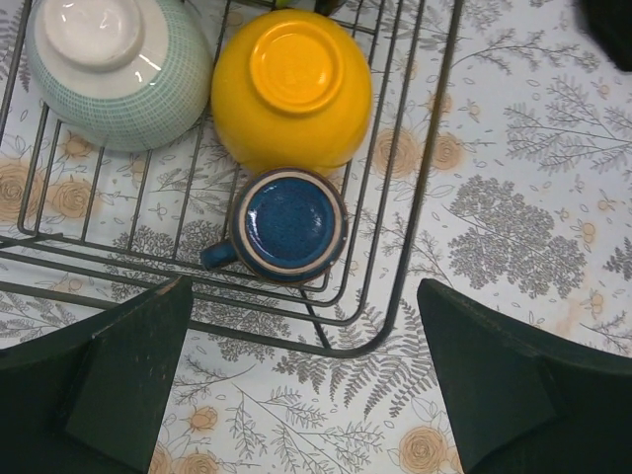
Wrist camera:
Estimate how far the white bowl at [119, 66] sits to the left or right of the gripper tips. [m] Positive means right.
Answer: -0.101
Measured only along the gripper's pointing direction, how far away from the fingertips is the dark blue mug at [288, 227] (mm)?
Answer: 45
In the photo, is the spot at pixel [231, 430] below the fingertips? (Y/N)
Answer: Y
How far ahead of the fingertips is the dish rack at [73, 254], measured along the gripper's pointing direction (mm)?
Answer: 87
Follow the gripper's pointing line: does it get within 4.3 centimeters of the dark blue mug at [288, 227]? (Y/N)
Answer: Y
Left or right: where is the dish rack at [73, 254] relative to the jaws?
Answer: left
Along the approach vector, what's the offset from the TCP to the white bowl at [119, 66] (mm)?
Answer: 122
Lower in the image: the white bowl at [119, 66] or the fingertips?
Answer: the fingertips
